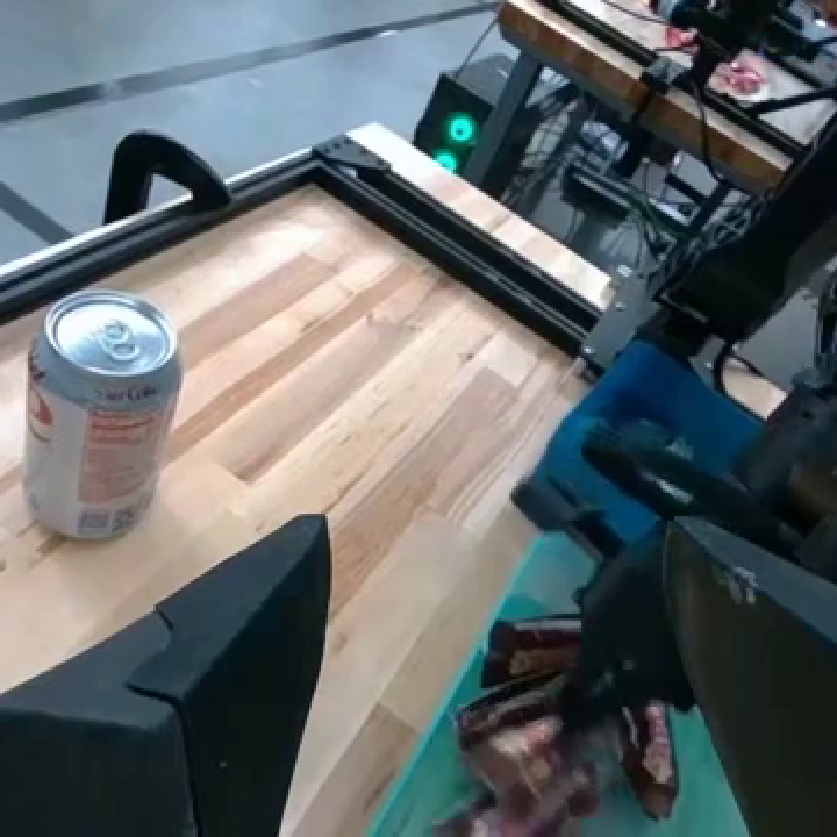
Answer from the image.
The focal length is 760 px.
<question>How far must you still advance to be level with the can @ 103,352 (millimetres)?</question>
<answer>Around 219 millimetres to go.</answer>
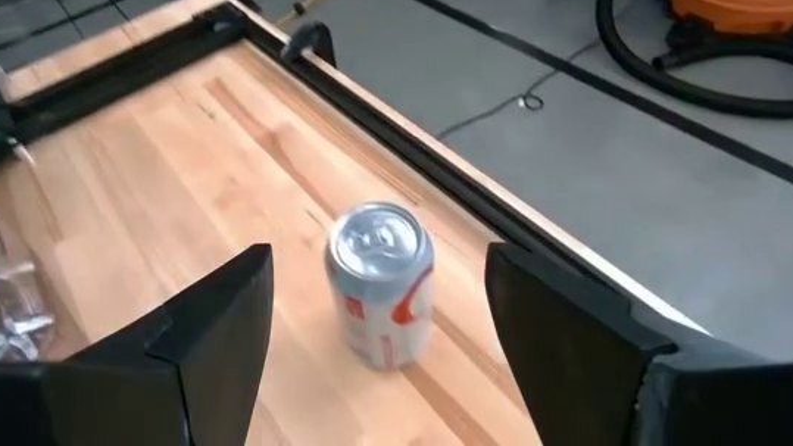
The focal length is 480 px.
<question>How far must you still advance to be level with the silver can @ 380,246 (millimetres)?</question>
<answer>Around 145 millimetres to go.</answer>
